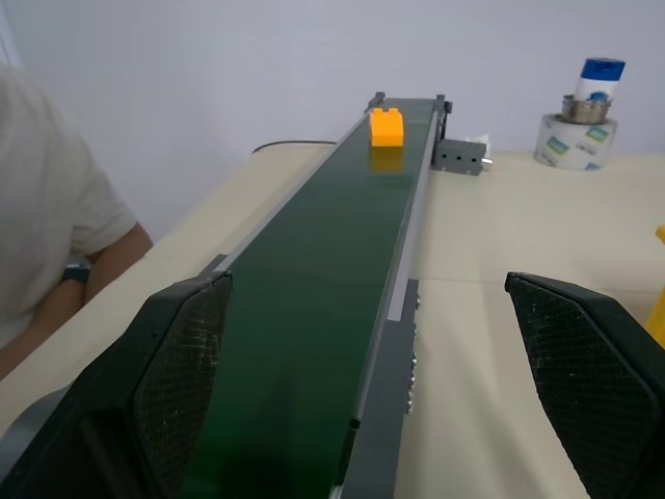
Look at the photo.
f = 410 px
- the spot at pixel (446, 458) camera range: 0.187 meters
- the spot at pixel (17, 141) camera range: 0.492 meters
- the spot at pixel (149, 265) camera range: 0.366 meters
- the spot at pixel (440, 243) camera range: 0.374 meters
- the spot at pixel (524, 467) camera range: 0.182 meters
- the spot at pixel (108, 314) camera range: 0.305 meters
